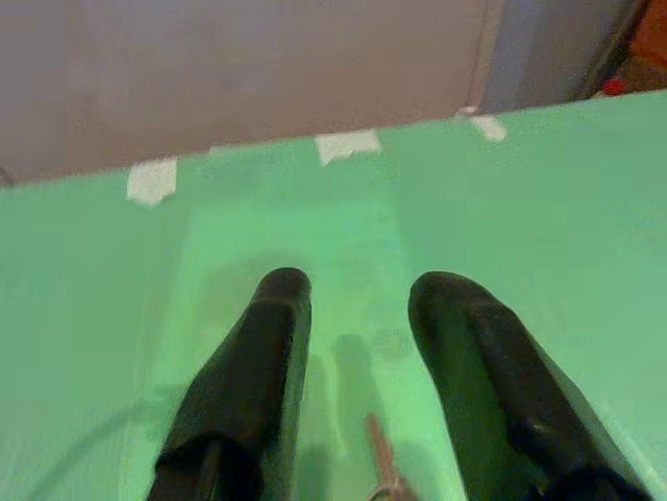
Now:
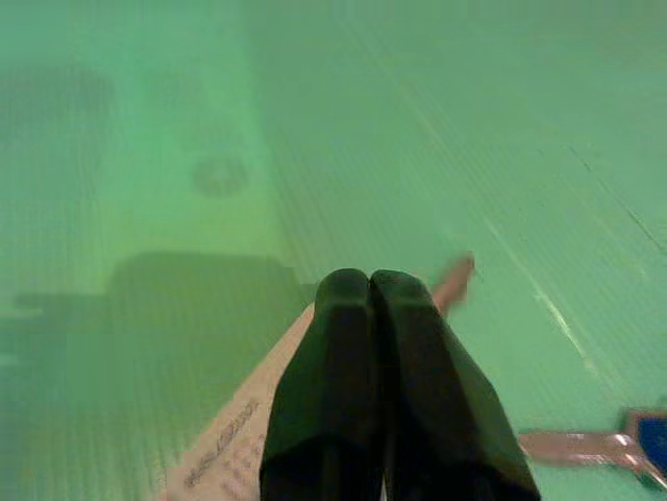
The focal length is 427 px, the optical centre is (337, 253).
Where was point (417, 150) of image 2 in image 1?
[530, 324]
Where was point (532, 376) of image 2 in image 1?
out of view
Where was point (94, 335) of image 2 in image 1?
[299, 450]
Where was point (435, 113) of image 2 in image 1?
[545, 291]
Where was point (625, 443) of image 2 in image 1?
out of view
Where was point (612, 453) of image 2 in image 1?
out of view
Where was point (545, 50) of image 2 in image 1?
[643, 235]
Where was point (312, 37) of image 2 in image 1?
[445, 223]
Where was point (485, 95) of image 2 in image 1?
[588, 276]
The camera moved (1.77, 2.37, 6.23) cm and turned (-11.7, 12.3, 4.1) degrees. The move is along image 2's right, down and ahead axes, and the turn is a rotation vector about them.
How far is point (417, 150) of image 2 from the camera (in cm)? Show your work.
In image 1: (530, 324)
Lens distortion: small
With the camera's turn undone = (530, 324) rotated by (11.7, -12.3, -4.1) degrees = (428, 224)
Parallax in y = 224 − 150 = 74 px
Pixels from centre = 224 − 253 = -29 px
Depth = (focal length × move down − pixels from centre × move ahead) / parallax = (427 × 2.37 − (-29) × 6.23) / 74 = (1011.99 − (-180.67)) / 74 = 1192.66 / 74 = 16.1 cm
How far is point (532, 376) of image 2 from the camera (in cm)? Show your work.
In image 1: out of view, so can't triangulate
Estimated depth ≈ 12.0 cm
